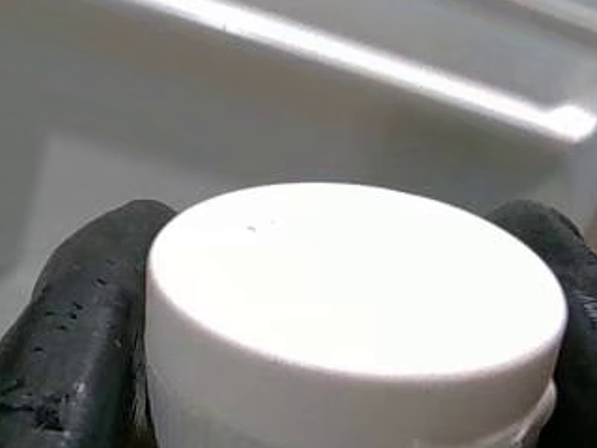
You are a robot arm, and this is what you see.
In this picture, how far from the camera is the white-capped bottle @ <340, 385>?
0.056 m

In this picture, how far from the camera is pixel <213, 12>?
0.288 m

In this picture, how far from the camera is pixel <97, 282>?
0.071 m

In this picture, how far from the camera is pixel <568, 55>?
0.327 m

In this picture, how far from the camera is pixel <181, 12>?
0.287 m

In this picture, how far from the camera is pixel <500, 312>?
0.064 m

